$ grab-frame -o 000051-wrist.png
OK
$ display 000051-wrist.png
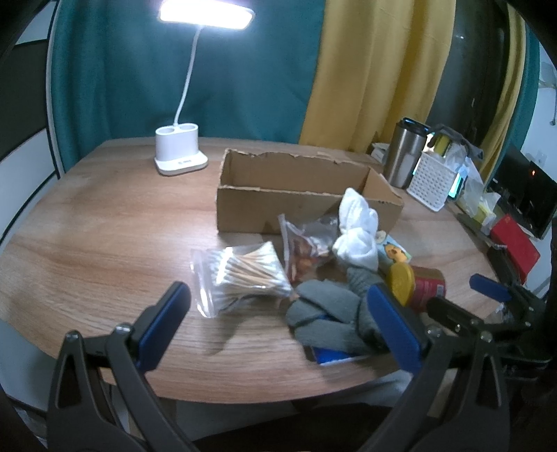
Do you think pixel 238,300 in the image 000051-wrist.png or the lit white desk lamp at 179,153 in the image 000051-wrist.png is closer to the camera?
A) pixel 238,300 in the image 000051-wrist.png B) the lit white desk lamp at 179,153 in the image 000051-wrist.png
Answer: A) pixel 238,300 in the image 000051-wrist.png
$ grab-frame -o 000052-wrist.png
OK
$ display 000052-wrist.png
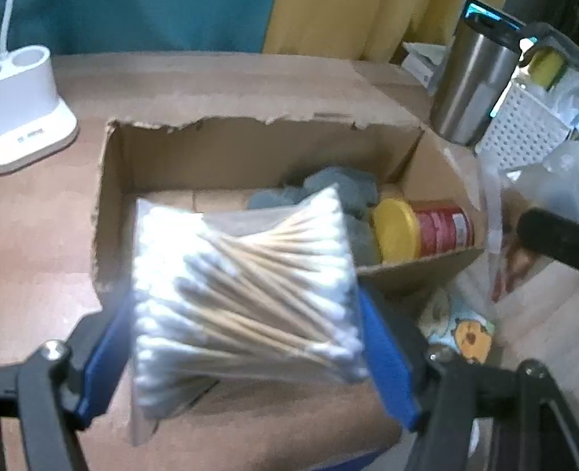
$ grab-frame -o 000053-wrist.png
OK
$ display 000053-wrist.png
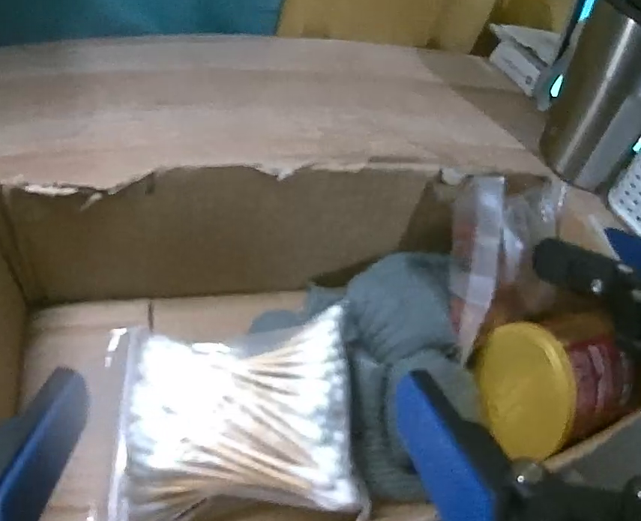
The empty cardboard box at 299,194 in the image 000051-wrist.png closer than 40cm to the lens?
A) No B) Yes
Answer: B) Yes
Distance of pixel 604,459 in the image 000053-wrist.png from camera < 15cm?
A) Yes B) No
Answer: B) No
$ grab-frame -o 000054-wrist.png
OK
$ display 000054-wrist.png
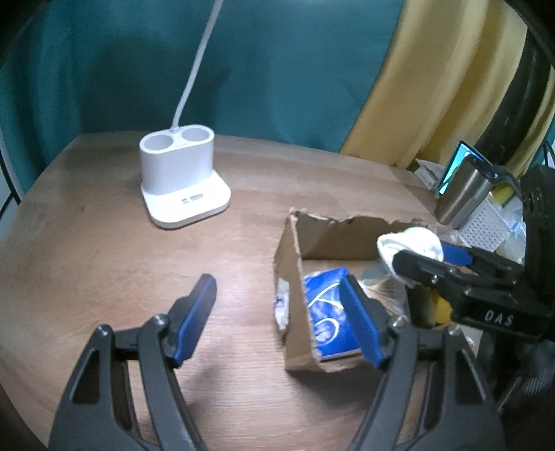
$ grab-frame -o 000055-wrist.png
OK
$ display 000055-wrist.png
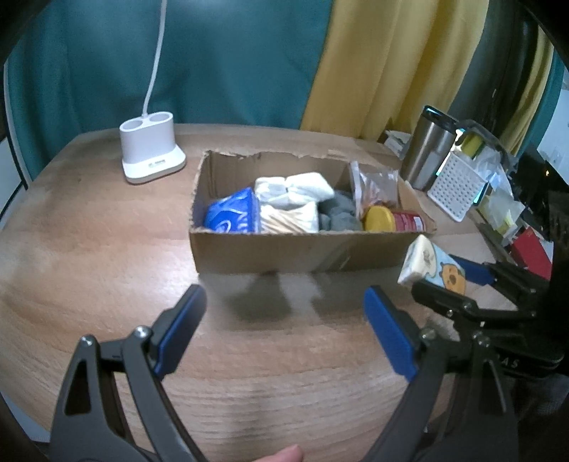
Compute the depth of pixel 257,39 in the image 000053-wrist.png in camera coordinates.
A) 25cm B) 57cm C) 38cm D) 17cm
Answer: C) 38cm
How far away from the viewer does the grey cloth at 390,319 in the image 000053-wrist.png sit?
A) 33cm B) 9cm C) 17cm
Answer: C) 17cm
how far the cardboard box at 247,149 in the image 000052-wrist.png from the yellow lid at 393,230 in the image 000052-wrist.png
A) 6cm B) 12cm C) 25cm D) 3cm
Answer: B) 12cm
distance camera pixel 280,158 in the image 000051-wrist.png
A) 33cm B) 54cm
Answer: A) 33cm
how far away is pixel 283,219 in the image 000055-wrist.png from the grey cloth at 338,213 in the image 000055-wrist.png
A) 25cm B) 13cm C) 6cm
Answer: C) 6cm
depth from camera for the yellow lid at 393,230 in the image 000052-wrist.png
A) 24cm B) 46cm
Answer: A) 24cm
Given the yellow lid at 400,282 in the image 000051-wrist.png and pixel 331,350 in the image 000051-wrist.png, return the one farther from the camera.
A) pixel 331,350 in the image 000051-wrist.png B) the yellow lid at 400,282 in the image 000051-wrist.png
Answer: B) the yellow lid at 400,282 in the image 000051-wrist.png
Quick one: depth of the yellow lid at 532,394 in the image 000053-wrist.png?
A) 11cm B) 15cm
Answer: B) 15cm
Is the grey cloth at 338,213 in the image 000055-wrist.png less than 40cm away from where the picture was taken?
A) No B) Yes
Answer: B) Yes
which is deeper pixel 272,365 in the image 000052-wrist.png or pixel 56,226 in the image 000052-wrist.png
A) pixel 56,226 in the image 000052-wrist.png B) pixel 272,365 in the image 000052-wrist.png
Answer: A) pixel 56,226 in the image 000052-wrist.png
